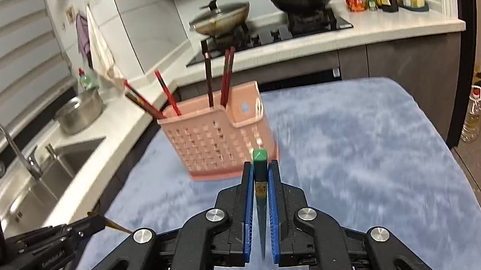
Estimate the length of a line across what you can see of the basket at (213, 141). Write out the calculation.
Real span ≈ 16.2 cm
Edge pixels: (205, 95), (231, 177)
Span in the image = √((231 - 205)² + (177 - 95)²) = 86 px
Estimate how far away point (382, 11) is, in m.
1.036
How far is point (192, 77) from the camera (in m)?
0.942
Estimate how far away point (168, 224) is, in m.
0.359
